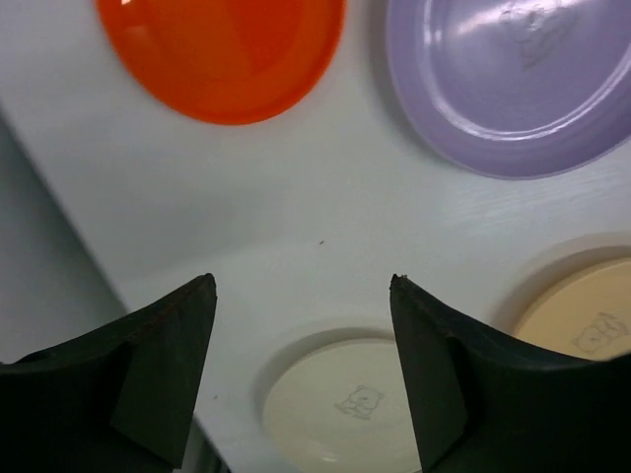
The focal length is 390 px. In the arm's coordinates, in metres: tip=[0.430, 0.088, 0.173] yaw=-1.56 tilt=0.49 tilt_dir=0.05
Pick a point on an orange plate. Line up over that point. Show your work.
Orange plate: at (224, 61)
Where the gripper would land: (313, 183)
Offset right in the picture: about -0.058 m
Offset up in the picture: about 0.086 m
Picture right, in the arm's axes = (cos(yaw), sin(yaw)) = (cos(-1.56), sin(-1.56)) = (0.011, -1.000)
Picture up, in the arm's axes = (-sin(yaw), cos(yaw)) = (1.000, 0.011)
Move = offset right * picture right + offset up * picture up = -0.058 * (0.011, -1.000) + 0.086 * (1.000, 0.011) = (0.085, 0.059) m
New position = tip + move = (0.430, 0.088) + (0.085, 0.059) = (0.515, 0.147) m
Length of the move = sqrt(0.085^2 + 0.059^2) = 0.103 m
Lined up already (within 0.02 m)? 0.103 >= 0.02, so no
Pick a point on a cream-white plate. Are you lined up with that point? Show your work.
Cream-white plate: at (336, 413)
Where the gripper would land: (313, 183)
Offset right in the picture: about 0.019 m
Offset up in the picture: about -0.248 m
Picture right, in the arm's axes = (cos(yaw), sin(yaw)) = (cos(-1.56), sin(-1.56)) = (0.011, -1.000)
Picture up, in the arm's axes = (-sin(yaw), cos(yaw)) = (1.000, 0.011)
Move = offset right * picture right + offset up * picture up = 0.019 * (0.011, -1.000) + (-0.248) * (1.000, 0.011) = (-0.248, -0.022) m
New position = tip + move = (0.430, 0.088) + (-0.248, -0.022) = (0.182, 0.066) m
Length of the move = sqrt((-0.248)^2 + (-0.022)^2) = 0.249 m
Lined up (within 0.02 m)? 0.249 >= 0.02, so no
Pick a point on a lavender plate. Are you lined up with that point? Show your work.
Lavender plate: at (514, 88)
Where the gripper would land: (313, 183)
Offset right in the picture: about 0.141 m
Offset up in the picture: about 0.067 m
Picture right, in the arm's axes = (cos(yaw), sin(yaw)) = (cos(-1.56), sin(-1.56)) = (0.011, -1.000)
Picture up, in the arm's axes = (-sin(yaw), cos(yaw)) = (1.000, 0.011)
Move = offset right * picture right + offset up * picture up = 0.141 * (0.011, -1.000) + 0.067 * (1.000, 0.011) = (0.069, -0.140) m
New position = tip + move = (0.430, 0.088) + (0.069, -0.140) = (0.499, -0.052) m
Length of the move = sqrt(0.069^2 + (-0.140)^2) = 0.156 m
Lined up (within 0.02 m)? 0.156 >= 0.02, so no
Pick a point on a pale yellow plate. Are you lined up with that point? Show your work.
Pale yellow plate: at (582, 319)
Where the gripper would land: (313, 183)
Offset right in the picture: about 0.246 m
Offset up in the picture: about -0.134 m
Picture right, in the arm's axes = (cos(yaw), sin(yaw)) = (cos(-1.56), sin(-1.56)) = (0.011, -1.000)
Picture up, in the arm's axes = (-sin(yaw), cos(yaw)) = (1.000, 0.011)
Move = offset right * picture right + offset up * picture up = 0.246 * (0.011, -1.000) + (-0.134) * (1.000, 0.011) = (-0.131, -0.247) m
New position = tip + move = (0.430, 0.088) + (-0.131, -0.247) = (0.299, -0.159) m
Length of the move = sqrt((-0.131)^2 + (-0.247)^2) = 0.280 m
Lined up (within 0.02 m)? 0.280 >= 0.02, so no
